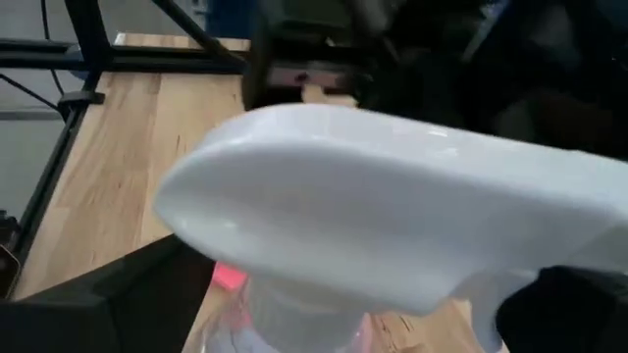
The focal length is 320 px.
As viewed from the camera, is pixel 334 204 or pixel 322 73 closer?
pixel 334 204

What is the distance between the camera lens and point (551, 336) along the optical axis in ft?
0.233

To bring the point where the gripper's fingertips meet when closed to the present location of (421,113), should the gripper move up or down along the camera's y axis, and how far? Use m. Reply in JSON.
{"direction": "up", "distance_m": 0.045}

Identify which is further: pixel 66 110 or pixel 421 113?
pixel 66 110

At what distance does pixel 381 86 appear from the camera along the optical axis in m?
0.132

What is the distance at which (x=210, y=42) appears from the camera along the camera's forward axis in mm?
612

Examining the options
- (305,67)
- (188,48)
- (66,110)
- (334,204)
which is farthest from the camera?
(188,48)

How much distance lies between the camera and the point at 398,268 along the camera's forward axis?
65mm

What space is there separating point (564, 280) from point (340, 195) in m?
0.053

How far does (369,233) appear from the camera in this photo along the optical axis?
6.4 centimetres

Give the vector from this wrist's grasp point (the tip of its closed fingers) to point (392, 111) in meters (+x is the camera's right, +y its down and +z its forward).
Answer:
(0.022, -0.046, 0.023)

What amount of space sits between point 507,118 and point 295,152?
9.6 centimetres

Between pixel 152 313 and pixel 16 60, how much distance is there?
72.7 centimetres

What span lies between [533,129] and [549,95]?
0.039ft

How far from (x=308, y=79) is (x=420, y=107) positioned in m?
0.046

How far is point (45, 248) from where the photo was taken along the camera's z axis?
320 mm

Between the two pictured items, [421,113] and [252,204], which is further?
[421,113]

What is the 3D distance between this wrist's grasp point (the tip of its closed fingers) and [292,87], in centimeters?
6.0

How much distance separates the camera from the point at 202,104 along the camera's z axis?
1.829ft

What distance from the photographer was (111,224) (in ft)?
1.159

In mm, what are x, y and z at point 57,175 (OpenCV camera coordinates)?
(-323, -3, 394)

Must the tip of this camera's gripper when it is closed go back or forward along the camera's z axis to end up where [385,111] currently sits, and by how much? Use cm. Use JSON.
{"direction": "forward", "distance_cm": 2.5}

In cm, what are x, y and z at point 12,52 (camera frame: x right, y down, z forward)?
(-53.8, -22.3, 56.0)

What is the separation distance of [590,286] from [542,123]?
0.204ft

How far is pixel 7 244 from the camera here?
286 mm

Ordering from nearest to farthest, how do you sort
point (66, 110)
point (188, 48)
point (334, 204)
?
point (334, 204)
point (66, 110)
point (188, 48)

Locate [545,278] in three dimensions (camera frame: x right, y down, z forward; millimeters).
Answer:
(52, 23, 71)
